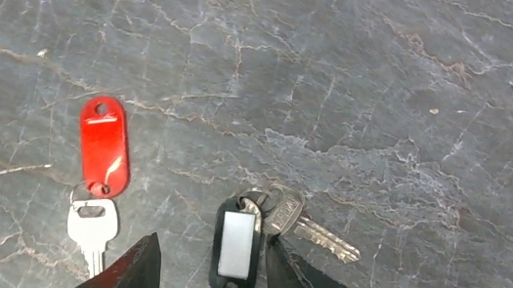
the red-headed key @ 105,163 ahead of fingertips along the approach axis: 58 millimeters.
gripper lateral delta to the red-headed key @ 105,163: Left by 52 millimeters.
